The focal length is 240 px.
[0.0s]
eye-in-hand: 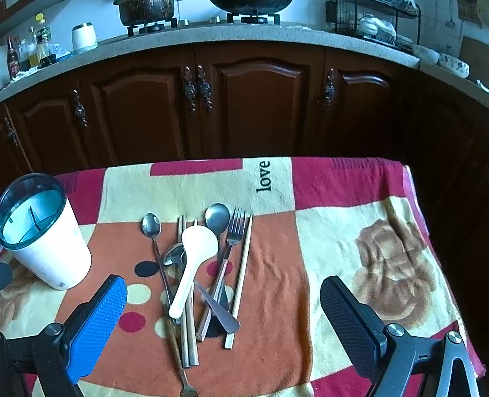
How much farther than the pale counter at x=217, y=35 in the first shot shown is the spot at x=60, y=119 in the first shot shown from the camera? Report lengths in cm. Depth difference is 9.9 cm.
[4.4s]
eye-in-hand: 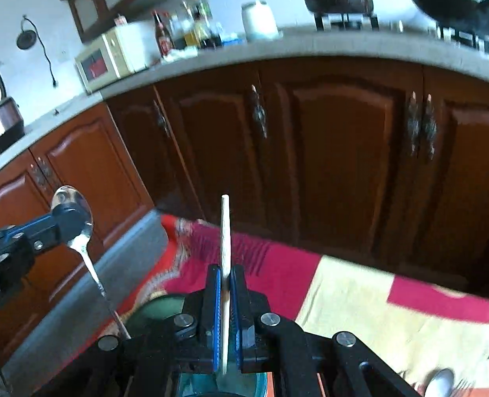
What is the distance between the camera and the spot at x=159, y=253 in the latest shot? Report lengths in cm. That's 114.0 cm.
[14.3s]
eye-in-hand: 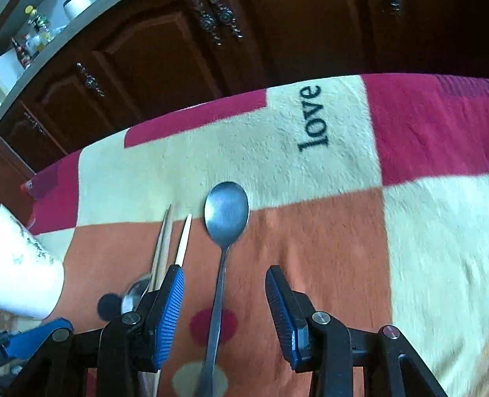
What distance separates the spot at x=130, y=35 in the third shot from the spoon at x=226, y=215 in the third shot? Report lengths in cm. Close to 58.4 cm.
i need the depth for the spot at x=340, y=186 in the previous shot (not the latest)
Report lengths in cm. About 64.5 cm from the camera.
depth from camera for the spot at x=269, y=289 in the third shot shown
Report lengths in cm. Maybe 11.1 cm.
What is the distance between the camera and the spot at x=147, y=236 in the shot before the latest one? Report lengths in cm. Roughly 125.4 cm from the viewpoint.
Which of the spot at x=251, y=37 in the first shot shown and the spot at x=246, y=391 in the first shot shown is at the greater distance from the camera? Looks like the spot at x=251, y=37 in the first shot shown.
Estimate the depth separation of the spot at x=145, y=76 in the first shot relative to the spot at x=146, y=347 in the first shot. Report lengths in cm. 41.9 cm more distance.
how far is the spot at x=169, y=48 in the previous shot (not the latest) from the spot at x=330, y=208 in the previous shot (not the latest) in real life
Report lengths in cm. Just about 95.9 cm.
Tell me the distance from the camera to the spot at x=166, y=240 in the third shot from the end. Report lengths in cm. 35.0 cm.
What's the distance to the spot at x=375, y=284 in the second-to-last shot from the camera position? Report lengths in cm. Close to 22.8 cm.
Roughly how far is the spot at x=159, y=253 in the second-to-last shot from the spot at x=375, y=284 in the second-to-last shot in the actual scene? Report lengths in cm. Best guess: 109.3 cm.
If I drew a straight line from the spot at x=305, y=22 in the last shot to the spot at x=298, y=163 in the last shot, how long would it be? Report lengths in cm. It comes to 46.0 cm.
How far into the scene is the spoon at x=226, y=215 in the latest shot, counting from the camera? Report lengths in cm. It's about 19.3 cm away.
